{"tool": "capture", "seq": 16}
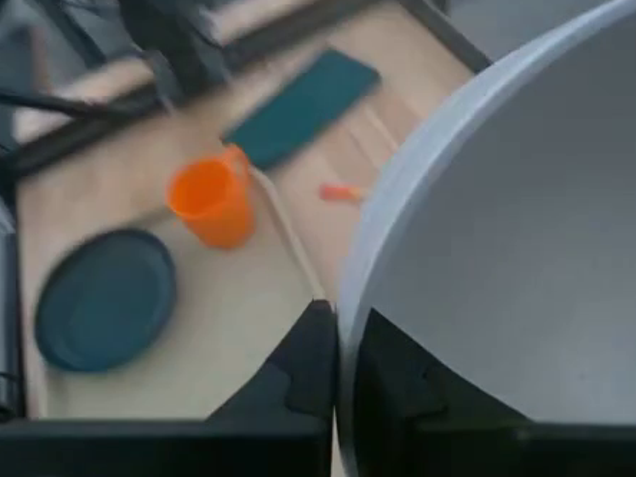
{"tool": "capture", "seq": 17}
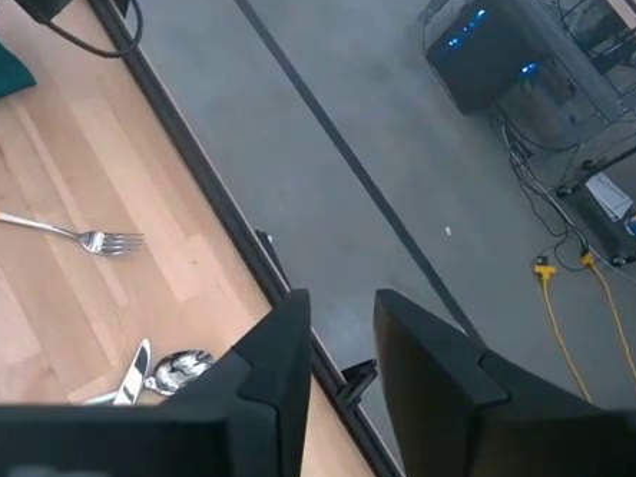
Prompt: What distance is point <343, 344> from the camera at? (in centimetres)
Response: 167.3 centimetres.

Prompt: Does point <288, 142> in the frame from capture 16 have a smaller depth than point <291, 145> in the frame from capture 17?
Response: Yes.

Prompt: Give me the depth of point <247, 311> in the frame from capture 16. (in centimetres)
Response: 55.1 centimetres.

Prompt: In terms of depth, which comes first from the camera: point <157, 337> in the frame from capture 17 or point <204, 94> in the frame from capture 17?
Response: Point <157, 337> in the frame from capture 17.

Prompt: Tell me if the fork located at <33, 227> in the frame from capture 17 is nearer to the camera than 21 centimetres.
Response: No.

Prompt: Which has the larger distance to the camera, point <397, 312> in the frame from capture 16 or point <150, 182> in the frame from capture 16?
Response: Point <150, 182> in the frame from capture 16.

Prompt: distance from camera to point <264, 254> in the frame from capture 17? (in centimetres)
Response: 59.0 centimetres.

